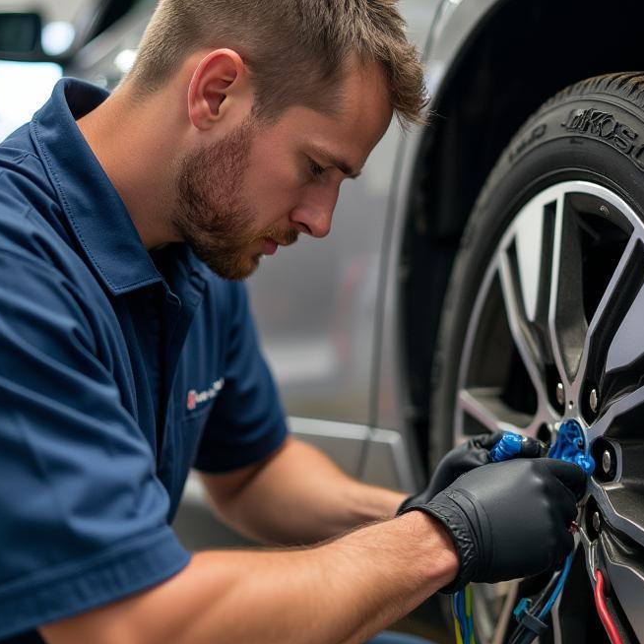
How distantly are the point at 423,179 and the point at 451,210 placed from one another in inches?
2.2

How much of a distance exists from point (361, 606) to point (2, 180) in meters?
0.55

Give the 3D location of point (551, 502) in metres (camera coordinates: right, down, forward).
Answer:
(0.22, 0.18, 1.12)

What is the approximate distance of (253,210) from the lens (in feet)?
4.17

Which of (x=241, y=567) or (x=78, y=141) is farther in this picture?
(x=78, y=141)

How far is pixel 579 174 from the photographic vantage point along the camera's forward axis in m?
1.16

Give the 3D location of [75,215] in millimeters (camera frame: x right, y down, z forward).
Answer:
(-258, -111, 1226)

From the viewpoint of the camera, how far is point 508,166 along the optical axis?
130 centimetres

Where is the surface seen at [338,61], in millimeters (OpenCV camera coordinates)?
(17, -275, 1238)

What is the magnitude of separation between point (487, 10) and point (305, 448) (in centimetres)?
73

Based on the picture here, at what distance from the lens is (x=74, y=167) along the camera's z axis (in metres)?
1.27

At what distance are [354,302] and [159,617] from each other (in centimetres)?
75

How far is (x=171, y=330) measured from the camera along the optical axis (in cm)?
134

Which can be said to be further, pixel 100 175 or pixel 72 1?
pixel 72 1

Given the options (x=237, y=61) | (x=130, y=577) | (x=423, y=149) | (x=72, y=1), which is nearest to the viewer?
(x=130, y=577)

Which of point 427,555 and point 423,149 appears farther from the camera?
point 423,149

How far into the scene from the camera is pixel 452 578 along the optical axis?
115 centimetres

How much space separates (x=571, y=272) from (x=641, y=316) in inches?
6.0

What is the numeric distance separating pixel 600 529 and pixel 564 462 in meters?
0.08

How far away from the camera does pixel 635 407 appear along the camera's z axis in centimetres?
108

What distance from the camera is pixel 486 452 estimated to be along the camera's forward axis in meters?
1.26

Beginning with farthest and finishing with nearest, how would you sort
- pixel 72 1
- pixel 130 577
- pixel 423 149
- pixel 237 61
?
pixel 72 1
pixel 423 149
pixel 237 61
pixel 130 577

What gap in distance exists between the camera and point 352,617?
1080mm
